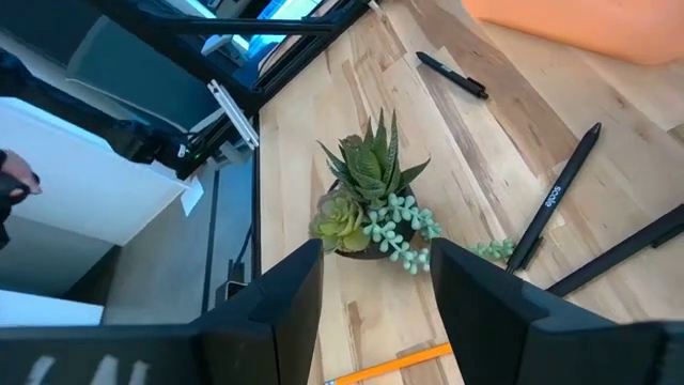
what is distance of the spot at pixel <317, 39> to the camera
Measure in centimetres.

64.2 cm, roughly.

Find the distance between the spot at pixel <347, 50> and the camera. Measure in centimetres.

Maybe 59.0 cm.

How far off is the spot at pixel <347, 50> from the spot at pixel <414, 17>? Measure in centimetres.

roughly 13.0 cm

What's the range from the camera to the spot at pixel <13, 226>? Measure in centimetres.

About 294.6 cm from the camera.

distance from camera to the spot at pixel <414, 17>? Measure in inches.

It's about 19.9 in away.

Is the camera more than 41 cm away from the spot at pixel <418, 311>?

No

